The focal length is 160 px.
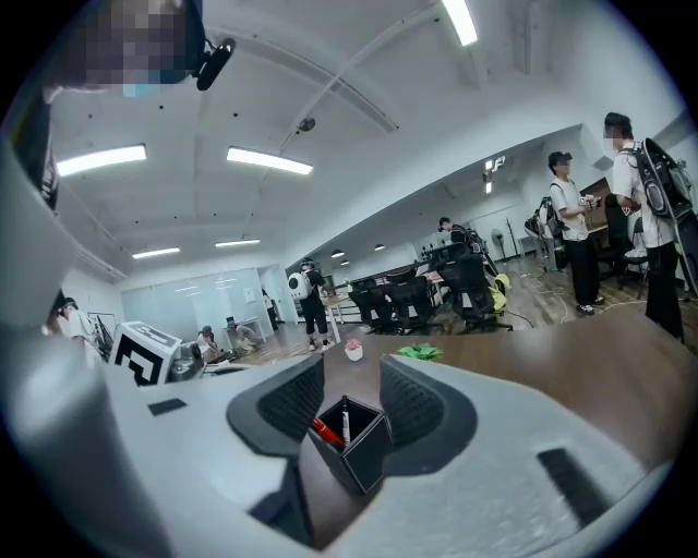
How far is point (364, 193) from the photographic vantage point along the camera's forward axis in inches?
123.17

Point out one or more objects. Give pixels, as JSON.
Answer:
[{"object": "pen holder", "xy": [356, 438]}]

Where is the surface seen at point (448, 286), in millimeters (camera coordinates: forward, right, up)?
(1698, 1105, -142)

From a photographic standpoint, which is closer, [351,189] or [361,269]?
[351,189]

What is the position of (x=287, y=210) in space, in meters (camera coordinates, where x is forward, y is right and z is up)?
(4.875, -2.031, 2.006)

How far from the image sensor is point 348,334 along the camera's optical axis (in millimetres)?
3330

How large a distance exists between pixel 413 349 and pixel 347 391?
0.236 m

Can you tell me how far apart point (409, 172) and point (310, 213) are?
9.736ft

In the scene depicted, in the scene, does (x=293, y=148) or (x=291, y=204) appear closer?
(x=293, y=148)

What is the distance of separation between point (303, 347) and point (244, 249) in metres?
4.045

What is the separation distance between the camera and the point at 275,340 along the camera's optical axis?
4.040 metres

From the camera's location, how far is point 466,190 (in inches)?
169.25

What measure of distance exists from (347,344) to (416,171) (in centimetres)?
282.3

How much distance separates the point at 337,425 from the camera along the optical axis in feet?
0.730

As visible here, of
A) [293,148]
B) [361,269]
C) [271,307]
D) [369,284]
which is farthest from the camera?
[361,269]

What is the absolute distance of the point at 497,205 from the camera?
3.754m

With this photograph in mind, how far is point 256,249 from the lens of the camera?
5291 mm

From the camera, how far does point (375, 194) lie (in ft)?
9.721
